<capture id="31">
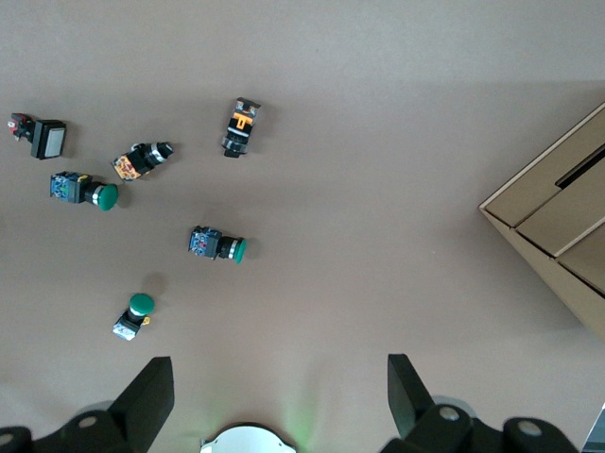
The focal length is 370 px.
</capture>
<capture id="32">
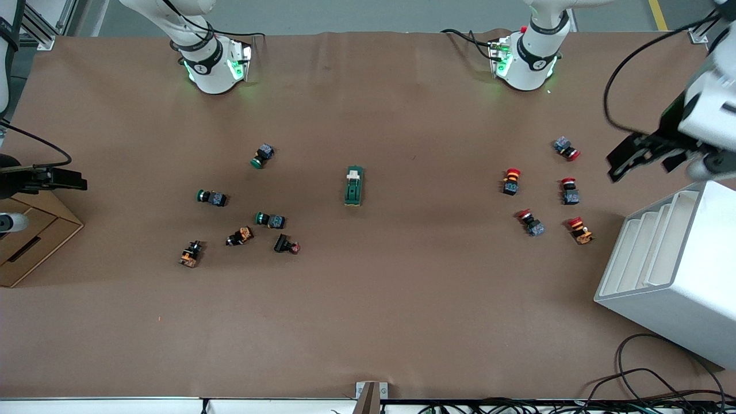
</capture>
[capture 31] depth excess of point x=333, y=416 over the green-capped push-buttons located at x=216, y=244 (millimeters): 166
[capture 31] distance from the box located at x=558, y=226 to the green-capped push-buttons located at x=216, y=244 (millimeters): 427
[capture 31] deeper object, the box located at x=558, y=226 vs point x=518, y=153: point x=518, y=153
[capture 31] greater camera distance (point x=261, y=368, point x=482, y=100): point x=261, y=368
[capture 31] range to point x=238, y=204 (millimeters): 533
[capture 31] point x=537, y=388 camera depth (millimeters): 669
